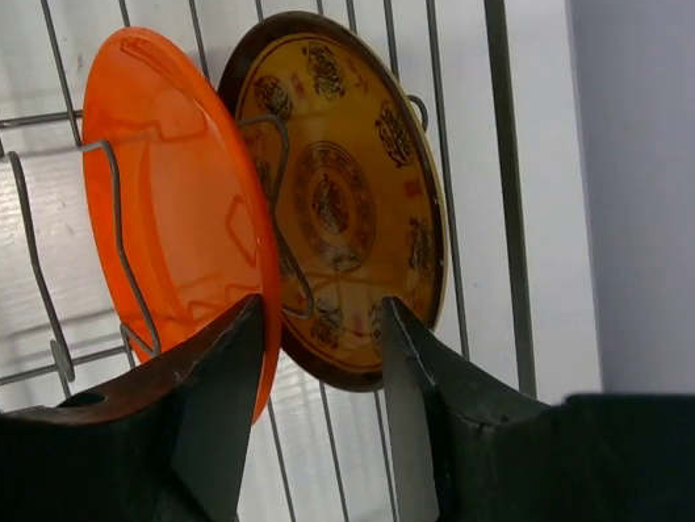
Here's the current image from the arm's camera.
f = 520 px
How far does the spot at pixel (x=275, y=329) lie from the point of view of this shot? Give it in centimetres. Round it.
14 centimetres

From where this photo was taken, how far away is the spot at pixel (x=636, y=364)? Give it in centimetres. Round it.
41 centimetres

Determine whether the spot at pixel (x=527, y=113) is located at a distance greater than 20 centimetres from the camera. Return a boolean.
true

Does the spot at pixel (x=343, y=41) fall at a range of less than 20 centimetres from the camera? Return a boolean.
true

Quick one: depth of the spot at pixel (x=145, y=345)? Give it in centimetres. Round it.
23 centimetres

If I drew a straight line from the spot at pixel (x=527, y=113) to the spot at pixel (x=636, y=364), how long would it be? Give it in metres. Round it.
0.23 metres

